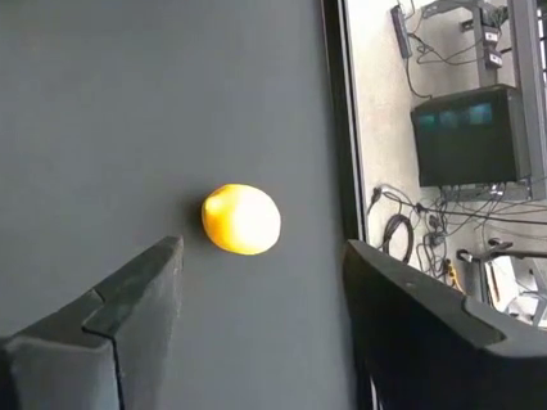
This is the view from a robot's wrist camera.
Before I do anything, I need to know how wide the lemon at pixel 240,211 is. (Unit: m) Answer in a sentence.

The real width of the lemon at pixel 240,211 is roughly 0.063 m.

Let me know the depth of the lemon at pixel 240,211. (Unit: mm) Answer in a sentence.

The distance between the lens and the lemon at pixel 240,211 is 305 mm.

